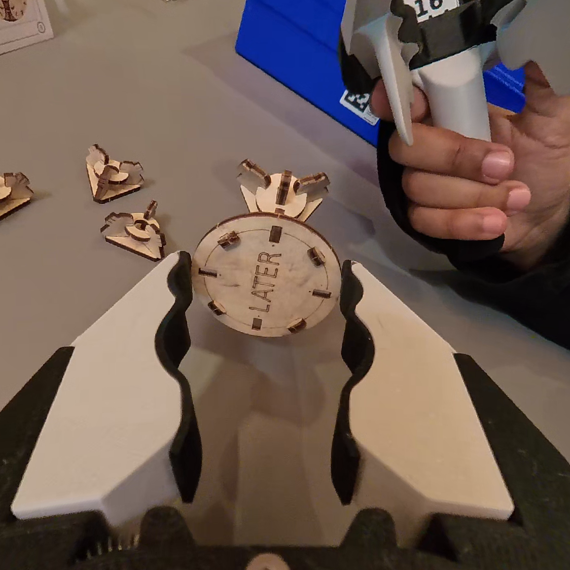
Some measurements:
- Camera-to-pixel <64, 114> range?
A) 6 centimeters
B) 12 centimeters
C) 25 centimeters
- C)
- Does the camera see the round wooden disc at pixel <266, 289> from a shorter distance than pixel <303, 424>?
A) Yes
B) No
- A)
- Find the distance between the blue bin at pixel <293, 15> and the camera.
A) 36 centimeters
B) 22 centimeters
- A)
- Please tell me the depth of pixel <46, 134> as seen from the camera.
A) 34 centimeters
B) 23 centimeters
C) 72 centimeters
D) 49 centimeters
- B)
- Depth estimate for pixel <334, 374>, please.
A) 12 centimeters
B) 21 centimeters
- B)
